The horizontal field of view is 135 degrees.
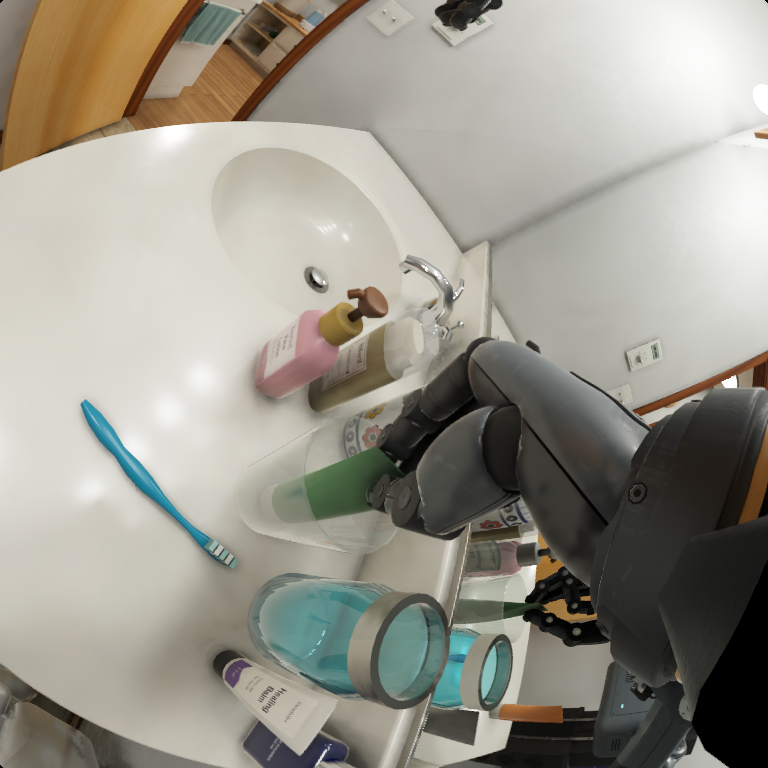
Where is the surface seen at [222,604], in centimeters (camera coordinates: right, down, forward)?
(-12.0, 16.4, 18.3)

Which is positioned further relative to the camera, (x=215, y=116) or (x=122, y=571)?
(x=215, y=116)

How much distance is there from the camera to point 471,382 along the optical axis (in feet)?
0.385

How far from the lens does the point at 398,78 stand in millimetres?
713

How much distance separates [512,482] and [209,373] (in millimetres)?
251

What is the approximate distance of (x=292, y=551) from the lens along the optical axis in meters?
0.249

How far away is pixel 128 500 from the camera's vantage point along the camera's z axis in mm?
164

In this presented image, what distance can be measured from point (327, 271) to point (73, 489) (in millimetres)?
582

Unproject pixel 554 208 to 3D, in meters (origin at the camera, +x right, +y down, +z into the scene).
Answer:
(0.553, -0.569, 0.851)

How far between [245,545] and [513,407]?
0.231 meters

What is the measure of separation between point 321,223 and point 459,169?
55.8cm

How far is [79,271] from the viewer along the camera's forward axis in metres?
0.170

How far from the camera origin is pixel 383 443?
0.169 m

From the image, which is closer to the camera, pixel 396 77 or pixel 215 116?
pixel 396 77

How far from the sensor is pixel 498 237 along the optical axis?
0.979m

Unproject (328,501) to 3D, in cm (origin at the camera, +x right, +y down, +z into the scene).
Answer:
(-3.4, 7.2, 18.8)

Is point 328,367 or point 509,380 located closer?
point 509,380

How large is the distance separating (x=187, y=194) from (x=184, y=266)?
0.106 m

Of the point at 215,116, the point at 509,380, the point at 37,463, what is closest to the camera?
the point at 509,380

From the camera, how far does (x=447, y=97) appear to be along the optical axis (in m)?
0.722

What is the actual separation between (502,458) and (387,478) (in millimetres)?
78

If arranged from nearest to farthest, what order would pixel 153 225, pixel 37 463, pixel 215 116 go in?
pixel 37 463 → pixel 153 225 → pixel 215 116

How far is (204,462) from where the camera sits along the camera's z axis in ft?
0.723
